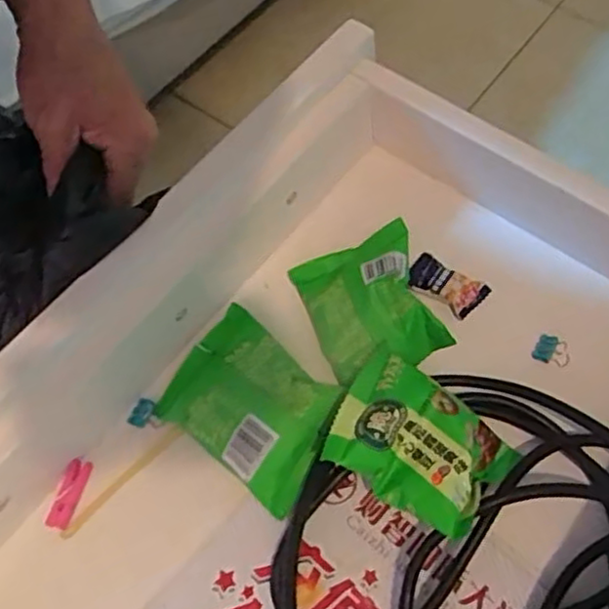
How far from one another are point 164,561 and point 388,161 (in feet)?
0.910

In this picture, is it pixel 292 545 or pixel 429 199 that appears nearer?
pixel 292 545

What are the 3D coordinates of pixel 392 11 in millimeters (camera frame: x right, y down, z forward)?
(171, -558, 1313)

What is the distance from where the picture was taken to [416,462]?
334 millimetres

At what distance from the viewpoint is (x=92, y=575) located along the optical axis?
36.4 centimetres

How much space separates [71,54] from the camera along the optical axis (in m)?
0.366

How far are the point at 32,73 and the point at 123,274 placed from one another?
0.113 meters

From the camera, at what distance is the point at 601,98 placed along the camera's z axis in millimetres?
1485

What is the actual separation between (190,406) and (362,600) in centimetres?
13.3

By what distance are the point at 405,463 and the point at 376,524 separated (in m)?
0.045

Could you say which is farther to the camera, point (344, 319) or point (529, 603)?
point (344, 319)

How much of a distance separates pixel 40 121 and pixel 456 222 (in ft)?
0.815

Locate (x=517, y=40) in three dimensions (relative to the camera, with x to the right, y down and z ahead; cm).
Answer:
(37.2, -45.9, 117.5)

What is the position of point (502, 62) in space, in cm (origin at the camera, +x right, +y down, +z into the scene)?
(34.6, -42.2, 118.3)

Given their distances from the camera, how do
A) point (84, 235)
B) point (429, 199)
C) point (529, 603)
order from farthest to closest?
point (429, 199)
point (84, 235)
point (529, 603)

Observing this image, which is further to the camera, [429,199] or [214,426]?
[429,199]

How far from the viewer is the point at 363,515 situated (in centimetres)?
36.0

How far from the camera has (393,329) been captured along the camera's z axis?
37.0 cm

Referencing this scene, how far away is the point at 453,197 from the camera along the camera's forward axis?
44.2 centimetres

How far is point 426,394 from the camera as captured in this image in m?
0.342

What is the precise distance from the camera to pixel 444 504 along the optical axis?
31.8cm

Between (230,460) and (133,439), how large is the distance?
0.197ft

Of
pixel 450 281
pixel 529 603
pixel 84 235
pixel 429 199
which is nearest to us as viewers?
pixel 529 603
